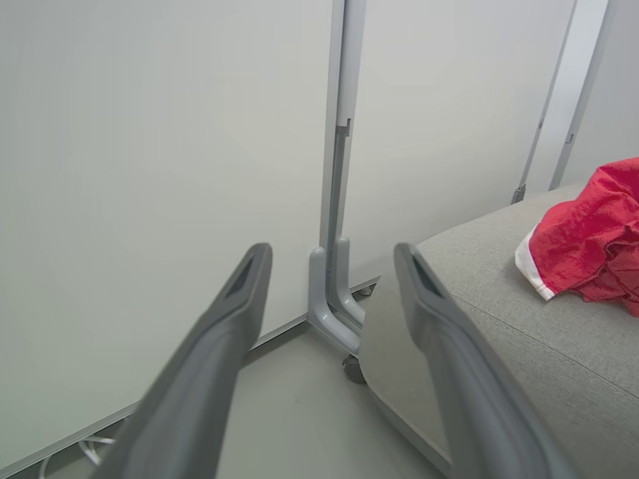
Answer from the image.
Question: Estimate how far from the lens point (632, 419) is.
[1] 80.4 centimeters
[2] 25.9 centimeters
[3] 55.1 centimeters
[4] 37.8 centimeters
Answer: [2]

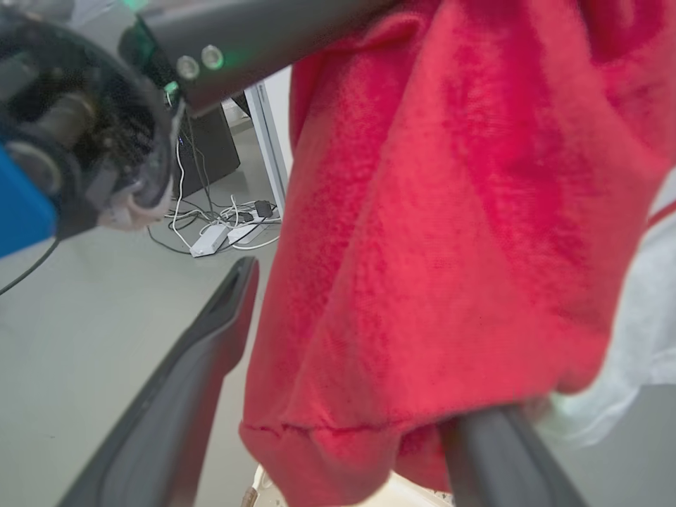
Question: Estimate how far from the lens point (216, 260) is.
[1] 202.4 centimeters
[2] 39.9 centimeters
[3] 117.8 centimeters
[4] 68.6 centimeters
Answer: [3]

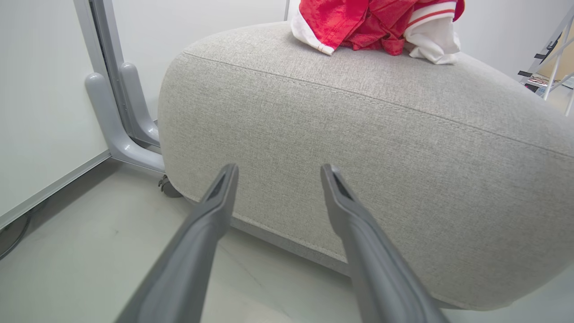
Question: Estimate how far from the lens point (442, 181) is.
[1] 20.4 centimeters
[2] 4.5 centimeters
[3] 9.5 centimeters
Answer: [1]

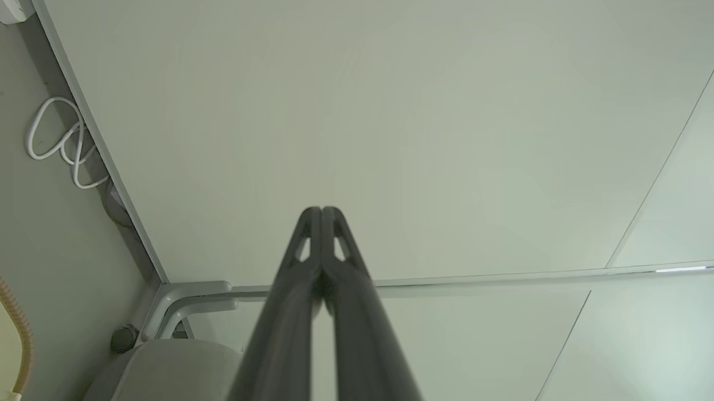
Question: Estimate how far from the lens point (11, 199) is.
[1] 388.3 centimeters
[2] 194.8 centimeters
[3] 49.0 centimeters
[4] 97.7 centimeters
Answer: [3]

